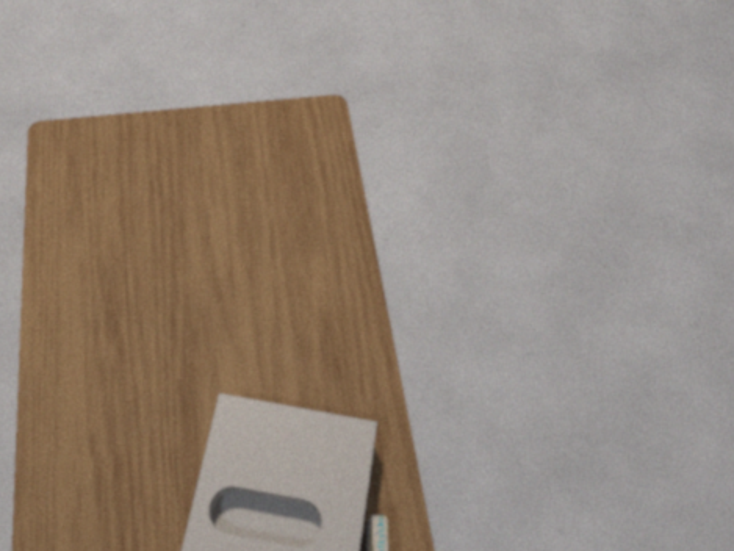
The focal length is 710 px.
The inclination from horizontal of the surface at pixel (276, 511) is 0°.
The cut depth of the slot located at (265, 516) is 18 millimetres.
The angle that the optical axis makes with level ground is 64°.
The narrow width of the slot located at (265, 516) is 25 millimetres.
